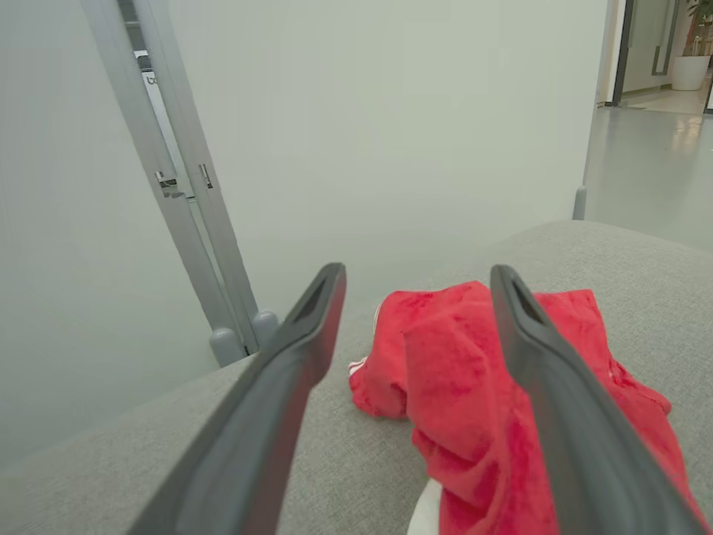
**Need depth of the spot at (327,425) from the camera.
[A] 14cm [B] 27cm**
B

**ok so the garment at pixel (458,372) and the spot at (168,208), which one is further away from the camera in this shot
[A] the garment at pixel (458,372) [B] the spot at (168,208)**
B

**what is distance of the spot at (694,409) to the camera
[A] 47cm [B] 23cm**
B

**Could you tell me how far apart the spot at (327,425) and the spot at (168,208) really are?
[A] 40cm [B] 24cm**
A

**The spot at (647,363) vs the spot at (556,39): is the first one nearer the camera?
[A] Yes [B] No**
A

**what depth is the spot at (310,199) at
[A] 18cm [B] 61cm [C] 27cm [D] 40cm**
B

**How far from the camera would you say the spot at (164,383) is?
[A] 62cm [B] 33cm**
A

